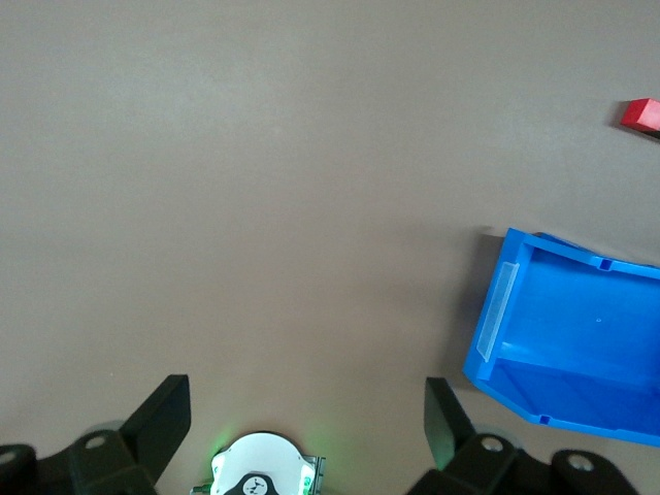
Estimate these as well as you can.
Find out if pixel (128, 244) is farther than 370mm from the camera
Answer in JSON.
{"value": true}
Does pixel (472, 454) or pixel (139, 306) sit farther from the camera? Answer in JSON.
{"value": "pixel (139, 306)"}
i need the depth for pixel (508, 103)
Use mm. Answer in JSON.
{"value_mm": 581}
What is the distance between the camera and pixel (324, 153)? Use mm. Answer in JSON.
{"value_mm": 603}
